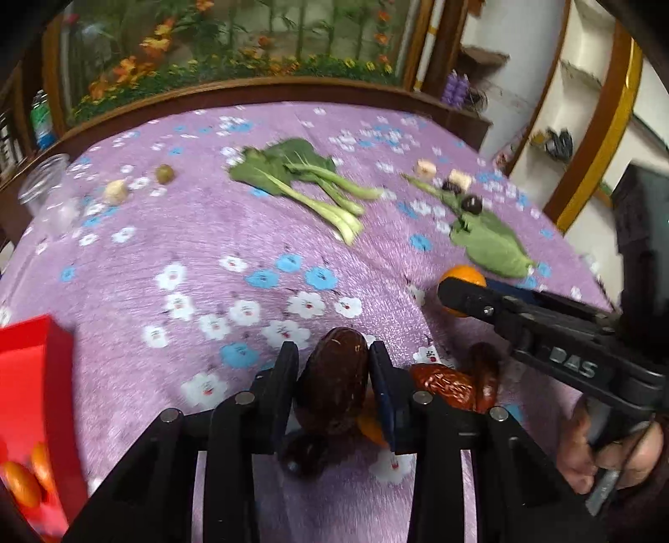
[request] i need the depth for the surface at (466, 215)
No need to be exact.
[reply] around 26 centimeters
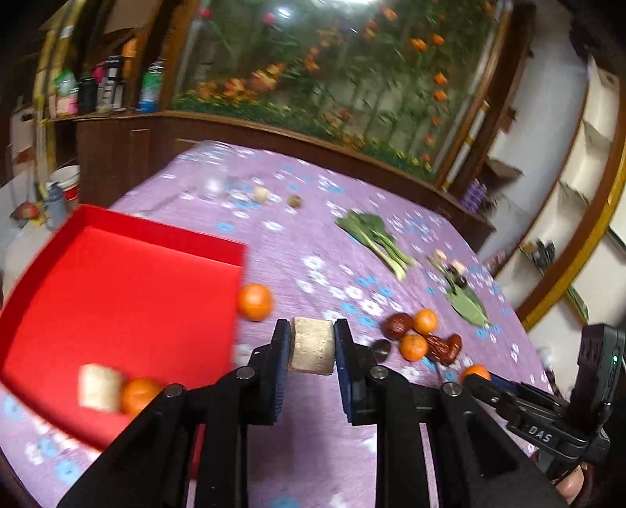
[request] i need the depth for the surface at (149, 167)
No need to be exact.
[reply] around 115 centimeters
